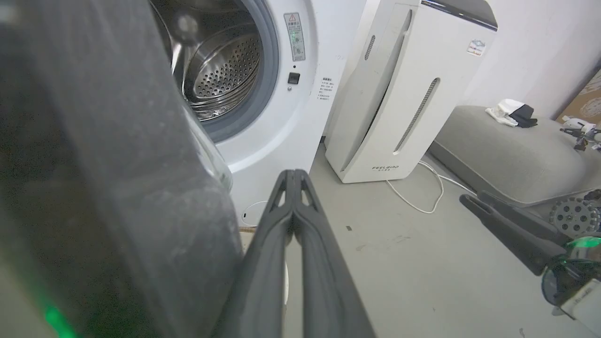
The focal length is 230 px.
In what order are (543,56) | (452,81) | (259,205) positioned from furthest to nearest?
(543,56), (452,81), (259,205)

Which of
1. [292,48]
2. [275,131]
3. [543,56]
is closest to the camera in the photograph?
[292,48]

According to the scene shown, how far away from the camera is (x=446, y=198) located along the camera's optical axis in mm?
1091

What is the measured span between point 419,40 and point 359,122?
32.1 cm

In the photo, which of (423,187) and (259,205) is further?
(423,187)

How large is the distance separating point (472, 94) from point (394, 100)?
35.57 inches

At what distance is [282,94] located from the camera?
0.473 m

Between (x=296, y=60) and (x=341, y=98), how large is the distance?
0.658 m

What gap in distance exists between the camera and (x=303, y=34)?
40.9cm

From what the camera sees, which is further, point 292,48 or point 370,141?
point 370,141

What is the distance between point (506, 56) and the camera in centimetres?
119.1

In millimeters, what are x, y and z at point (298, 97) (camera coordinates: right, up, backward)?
(1, 137, -485)

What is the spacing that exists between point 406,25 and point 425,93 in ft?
0.785

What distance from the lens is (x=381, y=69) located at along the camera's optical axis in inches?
29.12

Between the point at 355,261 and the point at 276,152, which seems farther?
the point at 355,261

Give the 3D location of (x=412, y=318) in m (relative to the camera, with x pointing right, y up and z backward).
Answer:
(0.311, -0.422, -0.602)

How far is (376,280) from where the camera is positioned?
0.679 metres

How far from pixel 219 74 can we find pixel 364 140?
1.850 ft

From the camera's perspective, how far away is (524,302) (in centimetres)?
70.3

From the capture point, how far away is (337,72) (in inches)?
18.02

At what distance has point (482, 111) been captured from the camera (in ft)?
4.066

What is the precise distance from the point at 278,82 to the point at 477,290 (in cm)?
88.2

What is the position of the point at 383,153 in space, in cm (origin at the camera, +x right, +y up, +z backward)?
(34.5, 3.5, -92.7)
